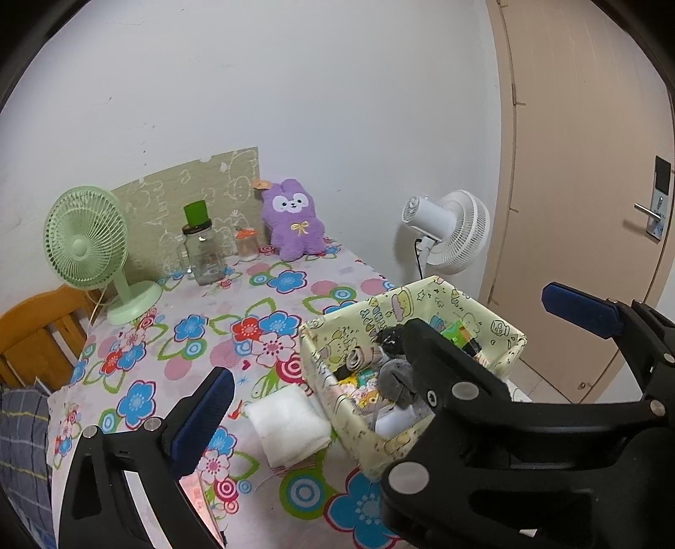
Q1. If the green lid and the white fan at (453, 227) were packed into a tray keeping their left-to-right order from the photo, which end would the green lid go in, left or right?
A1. left

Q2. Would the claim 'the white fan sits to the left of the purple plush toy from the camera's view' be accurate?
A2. no

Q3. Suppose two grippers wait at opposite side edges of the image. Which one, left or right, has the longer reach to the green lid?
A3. right

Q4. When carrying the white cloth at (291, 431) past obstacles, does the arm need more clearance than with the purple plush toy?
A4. no

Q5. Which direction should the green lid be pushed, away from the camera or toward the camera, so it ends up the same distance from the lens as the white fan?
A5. away from the camera

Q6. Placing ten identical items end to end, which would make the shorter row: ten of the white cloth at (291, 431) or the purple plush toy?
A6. the white cloth

